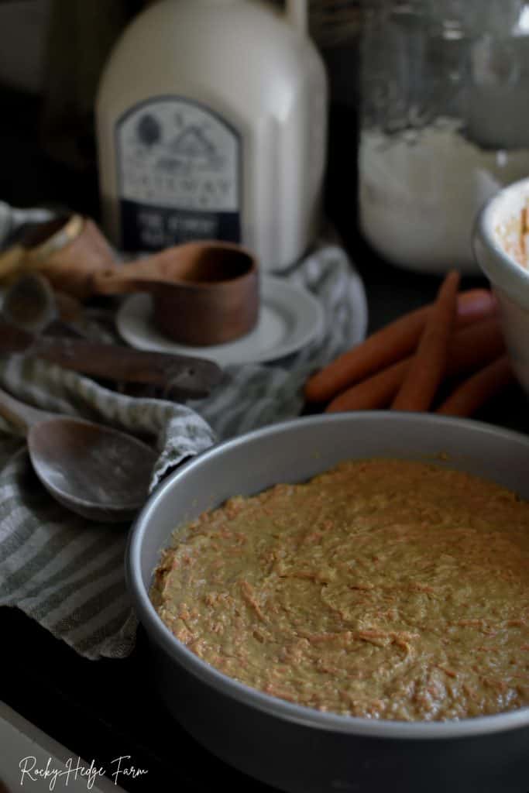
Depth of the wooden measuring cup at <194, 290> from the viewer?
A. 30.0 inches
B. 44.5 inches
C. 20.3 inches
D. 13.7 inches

B. 44.5 inches

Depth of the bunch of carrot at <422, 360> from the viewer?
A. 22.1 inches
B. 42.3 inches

B. 42.3 inches

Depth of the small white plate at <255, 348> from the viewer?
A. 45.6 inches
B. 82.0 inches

A. 45.6 inches

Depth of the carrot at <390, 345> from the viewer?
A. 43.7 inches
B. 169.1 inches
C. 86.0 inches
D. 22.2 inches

A. 43.7 inches

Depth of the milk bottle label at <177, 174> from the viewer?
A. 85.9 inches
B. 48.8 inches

B. 48.8 inches

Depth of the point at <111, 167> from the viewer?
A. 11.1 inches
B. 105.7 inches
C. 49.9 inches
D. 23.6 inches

C. 49.9 inches

